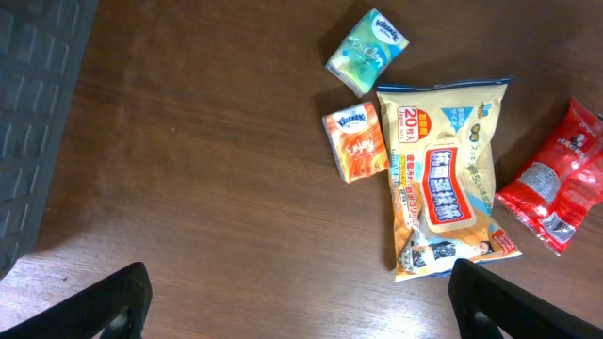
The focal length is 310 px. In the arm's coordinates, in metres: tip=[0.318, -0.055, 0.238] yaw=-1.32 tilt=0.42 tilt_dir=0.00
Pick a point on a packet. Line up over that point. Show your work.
Packet: at (440, 118)
Spot straight below the gripper: (277, 187)
Error right in the image ≈ 0.169 m
Error up in the image ≈ 0.078 m
Image right, in the arm's axes = (cos(yaw), sin(yaw)) = (cos(-1.32), sin(-1.32)) = (0.248, -0.969)
Image up, in the arm's axes = (-sin(yaw), cos(yaw)) = (0.969, 0.248)
Move = error right * image right + error up * image up = 0.169 * (0.248, -0.969) + 0.078 * (0.969, 0.248) = (0.117, -0.144) m
Target = tip + move = (0.318, -0.055) + (0.117, -0.144) = (0.435, -0.199) m
Length of the move = sqrt(0.117^2 + (-0.144)^2) = 0.186 m
Lined up already (within 0.02 m)? 0.186 >= 0.02, so no
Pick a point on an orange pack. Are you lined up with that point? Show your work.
Orange pack: at (352, 127)
Spot straight below the gripper: (277, 187)
Error right in the image ≈ 0.075 m
Error up in the image ≈ 0.066 m
Image right, in the arm's axes = (cos(yaw), sin(yaw)) = (cos(-1.32), sin(-1.32)) = (0.248, -0.969)
Image up, in the arm's axes = (-sin(yaw), cos(yaw)) = (0.969, 0.248)
Move = error right * image right + error up * image up = 0.075 * (0.248, -0.969) + 0.066 * (0.969, 0.248) = (0.083, -0.056) m
Target = tip + move = (0.318, -0.055) + (0.083, -0.056) = (0.401, -0.111) m
Length of the move = sqrt(0.083^2 + (-0.056)^2) = 0.100 m
Lined up (within 0.02 m)? 0.100 >= 0.02, so no
